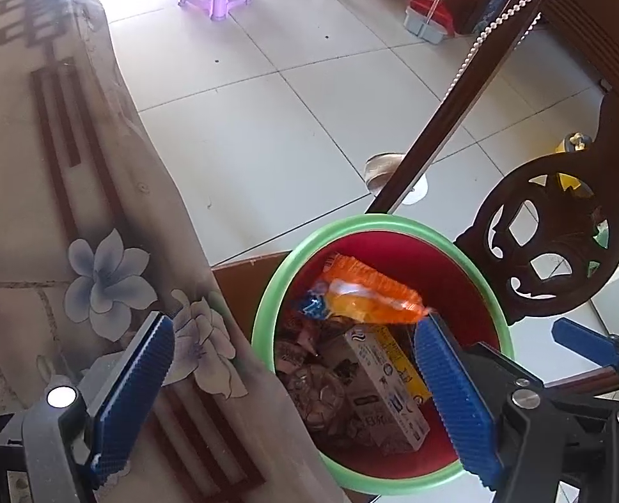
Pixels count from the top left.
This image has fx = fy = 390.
Is the camera closer to the spot at pixel (239, 120) than to the spot at pixel (86, 241)? Write 1 for yes and 0 for no.
0
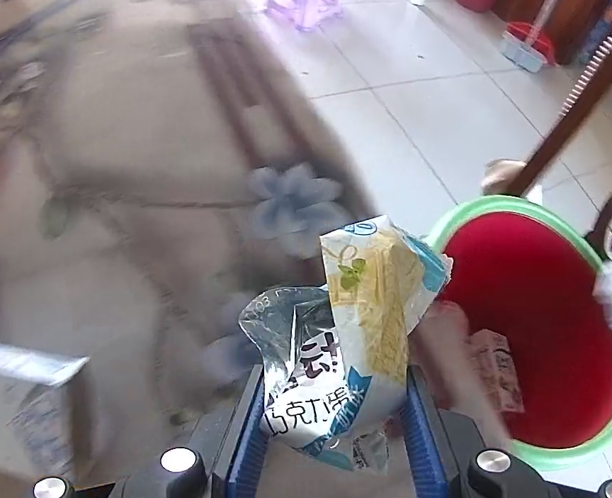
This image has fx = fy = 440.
Is the camera closer to the spot at pixel (371, 79) than to the spot at pixel (434, 28)? Write 1 for yes and 0 for no.
1
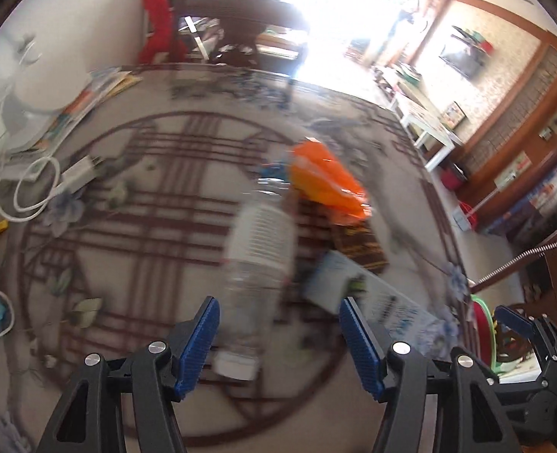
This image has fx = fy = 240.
Is the camera closer to the spot at pixel (367, 77) than to the spot at pixel (259, 436)? Write 1 for yes and 0 for no.
0
